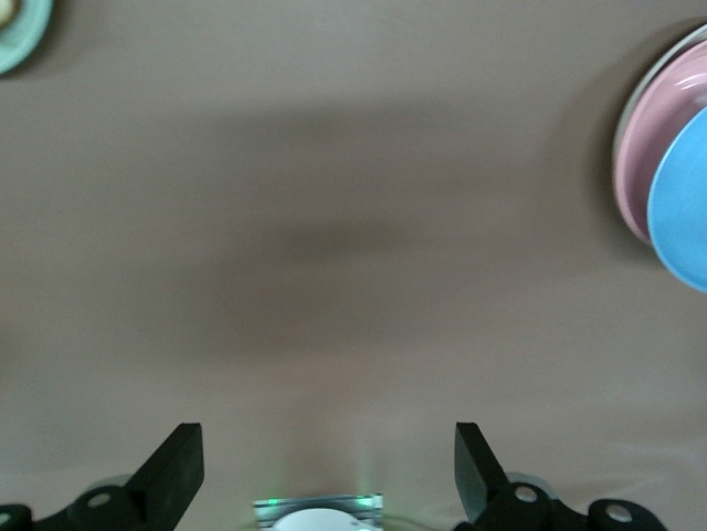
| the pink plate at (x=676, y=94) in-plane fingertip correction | right: 30.2 cm; up: 20.2 cm |
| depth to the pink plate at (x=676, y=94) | 38.9 cm |
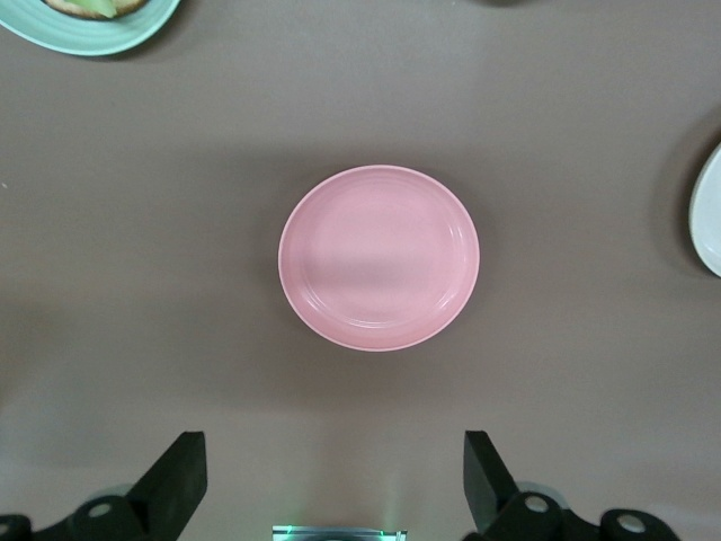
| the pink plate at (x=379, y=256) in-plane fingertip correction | right: 2.5 cm; up: 5.6 cm |
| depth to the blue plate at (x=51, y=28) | 35.4 cm |
